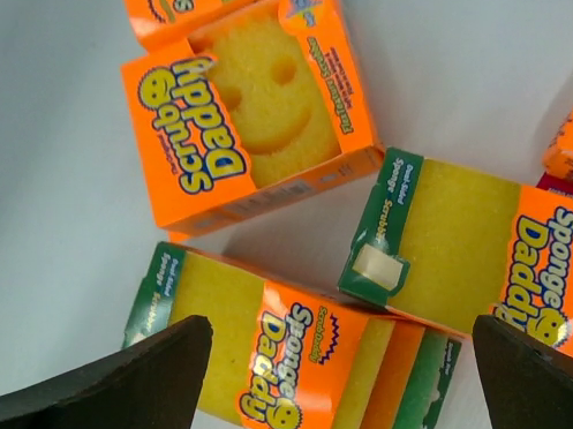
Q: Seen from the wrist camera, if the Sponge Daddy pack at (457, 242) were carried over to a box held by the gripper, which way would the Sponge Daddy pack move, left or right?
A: left
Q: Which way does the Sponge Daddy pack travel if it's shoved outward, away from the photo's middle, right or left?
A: right
